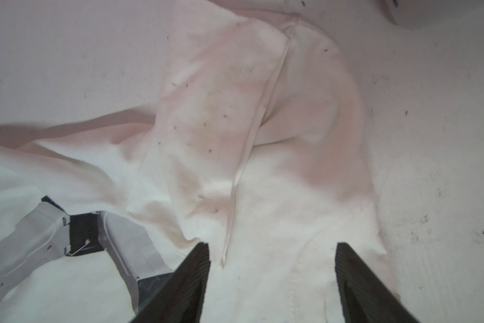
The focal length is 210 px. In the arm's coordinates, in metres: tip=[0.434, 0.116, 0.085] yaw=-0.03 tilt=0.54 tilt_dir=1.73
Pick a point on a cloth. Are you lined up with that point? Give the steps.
Cloth: at (244, 173)
Going straight down, the gripper lands at: (277, 209)
Offset right in the picture ≈ -0.026 m
Offset up in the picture ≈ 0.026 m
Picture right, in the arm's axes = (cos(yaw), sin(yaw)) = (cos(-0.03), sin(-0.03)) = (1.000, -0.030)
Picture up, in the arm's axes = (-sin(yaw), cos(yaw)) = (0.030, 1.000)
Move = offset right × picture right + offset up × picture up = -0.026 × (1.000, -0.030) + 0.026 × (0.030, 1.000) = (-0.025, 0.027) m
Goal = tip + move = (0.434, 0.116) + (-0.025, 0.027) = (0.409, 0.143) m
Length of the move = √((-0.025)² + 0.027²) = 0.037 m
Lined up (within 0.02 m)? 0.037 ≥ 0.02, so no
